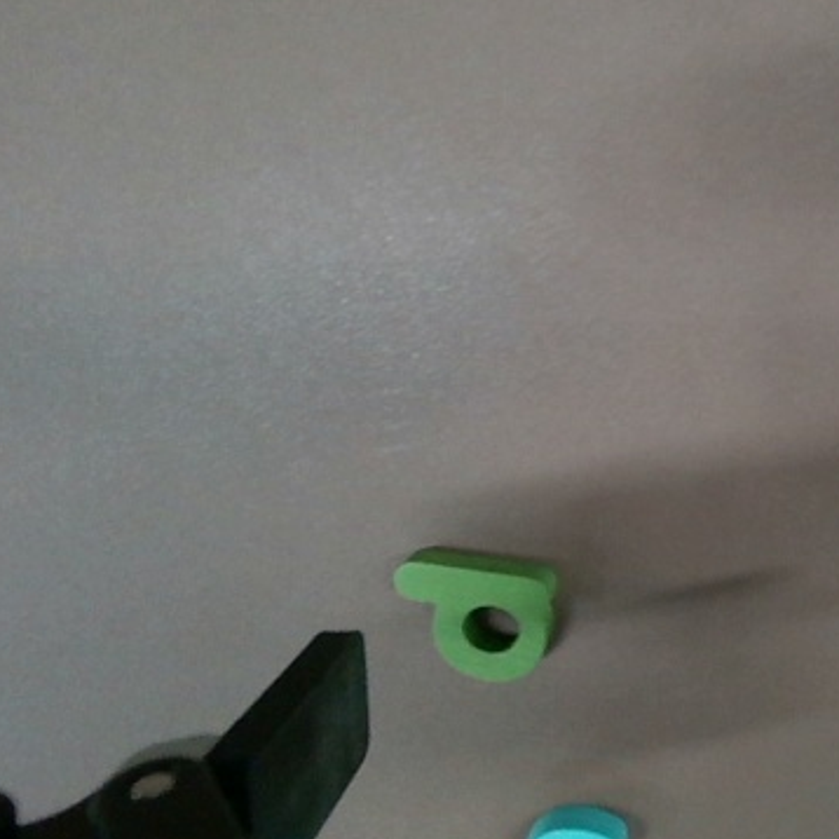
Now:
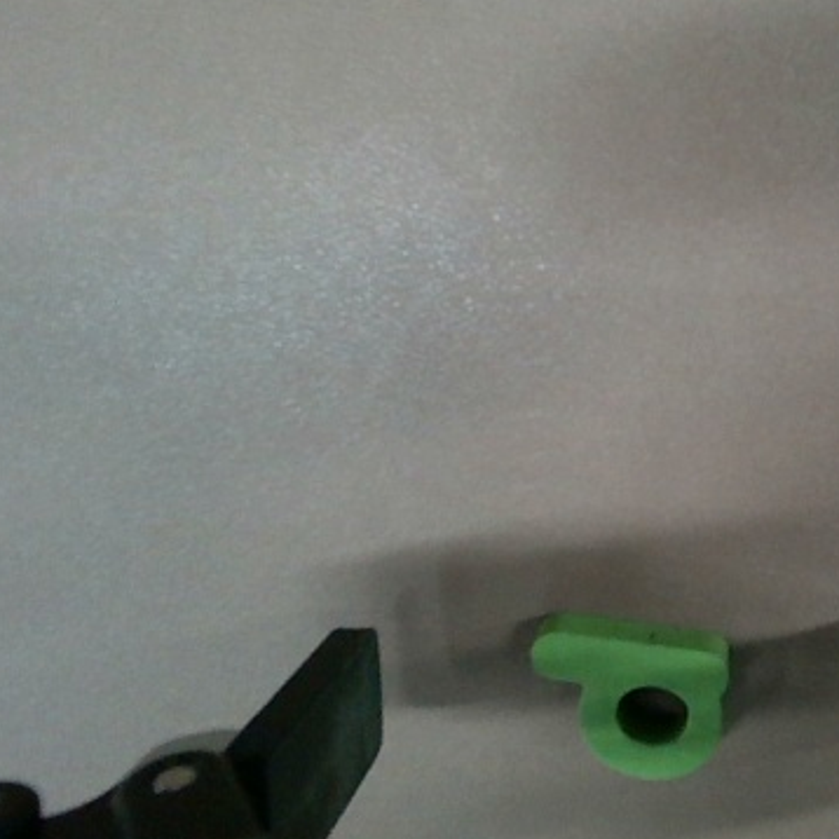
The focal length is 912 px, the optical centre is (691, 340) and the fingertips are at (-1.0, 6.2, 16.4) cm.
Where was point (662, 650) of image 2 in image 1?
[497, 577]
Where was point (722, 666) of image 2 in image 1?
[545, 589]
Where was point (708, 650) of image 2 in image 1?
[534, 577]
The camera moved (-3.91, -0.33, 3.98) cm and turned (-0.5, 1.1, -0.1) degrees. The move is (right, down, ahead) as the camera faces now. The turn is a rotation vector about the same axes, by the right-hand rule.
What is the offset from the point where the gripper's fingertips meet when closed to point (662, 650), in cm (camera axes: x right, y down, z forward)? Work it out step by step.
In image 1: (497, 577)
Lens distortion: small
With the camera's turn undone = (497, 577) rotated by (0.5, -1.1, 0.1) degrees = (479, 569)
Disparity in x = 479 − 662 = -183 px
Pixels from centre = 479 − 691 = -212 px
Depth = (focal length × move right − pixels from centre × move ahead) / disparity = (912 × (-3.91) − (-212) × 3.98) / (-183) = (-3565.92 − (-843.76)) / (-183) = -2722.16 / (-183) = 14.9 cm
Right of the camera = (x − centre x) × depth / focal length = (662 − 691) × 14.9 / 912 = -0.5 cm
Down from the camera = (y − centre y) × depth / focal length = (650 − 340) × 14.9 / 912 = 5.1 cm
Offset = (right, down, depth) − fingertips = (-0.5, 5.1, 14.9) − (-1.0, 6.2, 16.4) = (0.5, -1.1, -1.5) cm
Is that point where the fingertips would close? maybe
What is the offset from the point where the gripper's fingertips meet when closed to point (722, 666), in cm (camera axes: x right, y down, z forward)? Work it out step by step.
In image 1: (545, 589)
Lens distortion: small
With the camera's turn undone = (545, 589) rotated by (0.5, -1.1, 0.1) degrees = (527, 581)
Disparity in x = 527 − 722 = -195 px
Pixels from centre = 527 − 691 = -164 px
Depth = (focal length × move right − pixels from centre × move ahead) / disparity = (912 × (-3.91) − (-164) × 3.98) / (-195) = (-3565.92 − (-652.72)) / (-195) = -2913.2 / (-195) = 14.9 cm
Right of the camera = (x − centre x) × depth / focal length = (722 − 691) × 14.9 / 912 = 0.5 cm
Down from the camera = (y − centre y) × depth / focal length = (666 − 340) × 14.9 / 912 = 5.3 cm
Offset = (right, down, depth) − fingertips = (0.5, 5.3, 14.9) − (-1.0, 6.2, 16.4) = (1.5, -0.9, -1.5) cm
Is that point where the fingertips would close? yes
